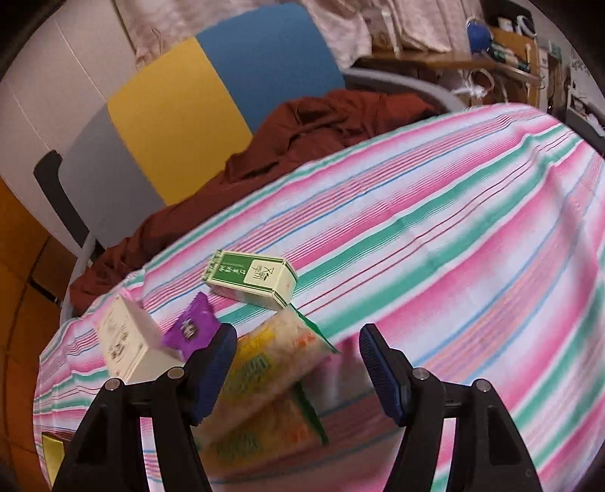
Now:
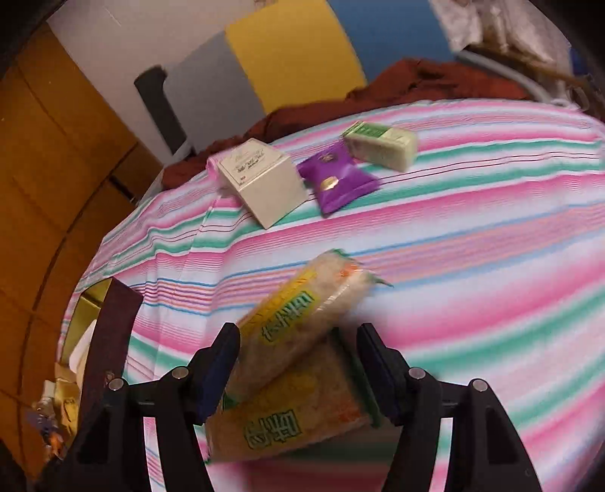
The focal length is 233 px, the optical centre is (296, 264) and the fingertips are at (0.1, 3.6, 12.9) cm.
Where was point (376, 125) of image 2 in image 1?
[238, 253]
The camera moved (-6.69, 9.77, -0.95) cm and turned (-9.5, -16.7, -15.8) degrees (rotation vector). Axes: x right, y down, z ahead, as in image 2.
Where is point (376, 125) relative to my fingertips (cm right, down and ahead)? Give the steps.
Match in image 1: (238, 253)
Lens distortion: too large to triangulate
Depth by eye ≈ 19.8 cm
Right of the camera ≈ 8.2 cm
Down from the camera ≈ -14.3 cm
From the fingertips = (right, down, depth) − fingertips = (8.2, -14.3, 19.8) − (0.1, 3.6, 12.9) = (8.1, -17.9, 6.9) cm
Between the fingers? no
